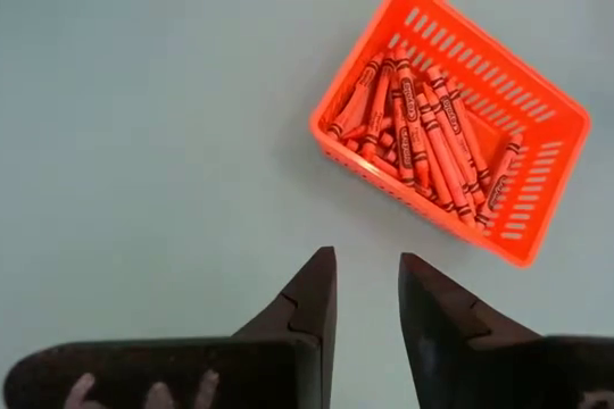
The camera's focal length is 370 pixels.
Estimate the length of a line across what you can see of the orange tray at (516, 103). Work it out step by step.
Physical span: about 14.9 cm
Edges: (349, 56), (562, 191)
Span in the image = sqrt((562 - 349)^2 + (191 - 56)^2) = 252 px
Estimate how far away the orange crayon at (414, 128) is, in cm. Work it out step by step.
Physical span: about 9.3 cm
Edges: (400, 47), (425, 186)
Span in the image = sqrt((425 - 400)^2 + (186 - 47)^2) = 141 px
Depth = focal length * physical span / span in the image = 370 * 9.3 / 141 = 24.4 cm
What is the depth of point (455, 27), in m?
0.221
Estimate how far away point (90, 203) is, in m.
0.210
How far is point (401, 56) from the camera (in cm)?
24.3
